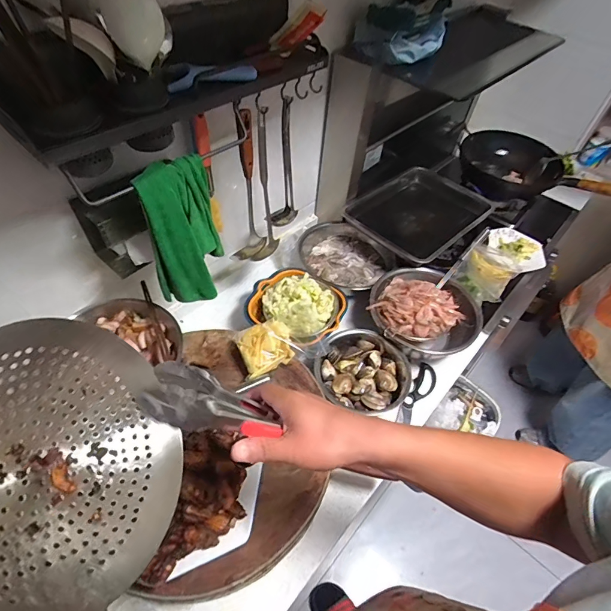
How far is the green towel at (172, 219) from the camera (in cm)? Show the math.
Endpoints: (164, 160), (202, 300)
Real size ≈ 23.6 cm
Size in pixels = √((202 − 164)² + (300 − 160)²) = 145 px
Focal length ≈ 380 px
Distance = focal length × real size / size in pixels = 380 × 23.6 / 145 = 61.8 cm
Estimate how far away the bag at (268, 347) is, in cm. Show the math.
Endpoints: (237, 348), (290, 330)
Real size ≈ 11.5 cm
Size in pixels = √((290 − 237)² + (348 − 330)²) = 56 px
Distance = focal length × real size / size in pixels = 380 × 11.5 / 56 = 78.0 cm
